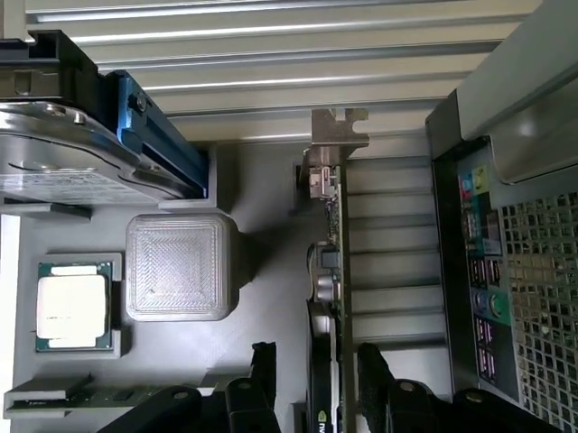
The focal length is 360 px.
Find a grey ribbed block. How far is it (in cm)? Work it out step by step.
Pixel: (177, 266)
Endpoints: (125, 267), (235, 264)
Apparent size = √((235 - 125)² + (267 - 264)²) = 110 px
Physical size ≈ 2.9 cm
Depth = focal length × physical size / apparent size = 360 × 2.9 / 110 = 9.5 cm
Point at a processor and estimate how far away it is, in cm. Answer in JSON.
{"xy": [74, 305], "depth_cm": 21.5}
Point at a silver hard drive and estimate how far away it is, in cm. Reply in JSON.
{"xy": [63, 152], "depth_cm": 11.2}
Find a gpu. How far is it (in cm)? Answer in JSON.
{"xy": [330, 298], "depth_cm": 16.0}
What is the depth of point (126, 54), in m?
0.253
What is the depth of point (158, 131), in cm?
13.3
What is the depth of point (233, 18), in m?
0.254
